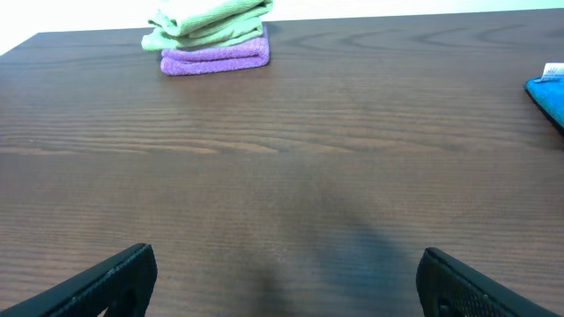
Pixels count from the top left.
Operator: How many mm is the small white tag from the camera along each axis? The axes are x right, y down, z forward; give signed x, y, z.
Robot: 298, -94, 319
